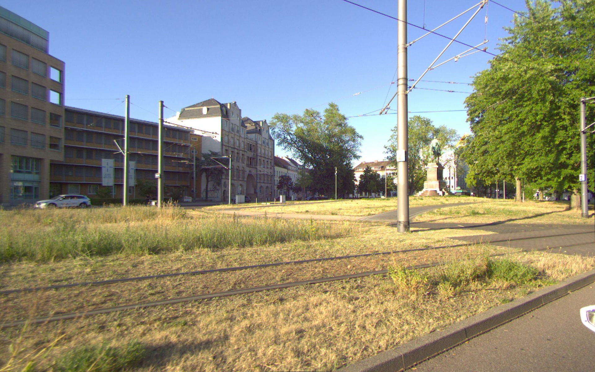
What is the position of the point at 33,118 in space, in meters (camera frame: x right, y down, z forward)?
(-39.14, -9.81, 44.92)

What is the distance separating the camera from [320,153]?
65308 mm

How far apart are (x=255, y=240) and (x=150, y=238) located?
2810mm

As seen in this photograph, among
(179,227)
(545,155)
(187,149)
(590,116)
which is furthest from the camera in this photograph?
(187,149)

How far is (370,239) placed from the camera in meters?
9.43

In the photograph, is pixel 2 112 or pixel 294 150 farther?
pixel 294 150

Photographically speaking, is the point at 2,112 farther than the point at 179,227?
Yes

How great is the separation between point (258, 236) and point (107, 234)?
3.83 meters

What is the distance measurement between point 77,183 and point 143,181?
12632mm

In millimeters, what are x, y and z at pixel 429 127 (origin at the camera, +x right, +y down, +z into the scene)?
(33960, -15146, 79752)

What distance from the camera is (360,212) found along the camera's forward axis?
68.6 feet

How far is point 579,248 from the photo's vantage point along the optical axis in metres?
7.81

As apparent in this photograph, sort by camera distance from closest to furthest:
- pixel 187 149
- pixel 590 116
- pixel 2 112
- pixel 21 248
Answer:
pixel 21 248 → pixel 590 116 → pixel 2 112 → pixel 187 149

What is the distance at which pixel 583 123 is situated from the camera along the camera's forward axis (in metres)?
20.3

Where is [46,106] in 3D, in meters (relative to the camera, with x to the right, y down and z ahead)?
(-38.77, -12.02, 46.75)

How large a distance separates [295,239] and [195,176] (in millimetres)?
70217

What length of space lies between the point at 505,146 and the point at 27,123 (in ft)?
195

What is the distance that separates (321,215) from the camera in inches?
762

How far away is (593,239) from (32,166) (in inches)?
2396

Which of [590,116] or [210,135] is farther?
[210,135]

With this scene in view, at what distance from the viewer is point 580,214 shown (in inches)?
725

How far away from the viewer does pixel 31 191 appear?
4525cm

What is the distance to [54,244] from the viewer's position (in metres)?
6.83
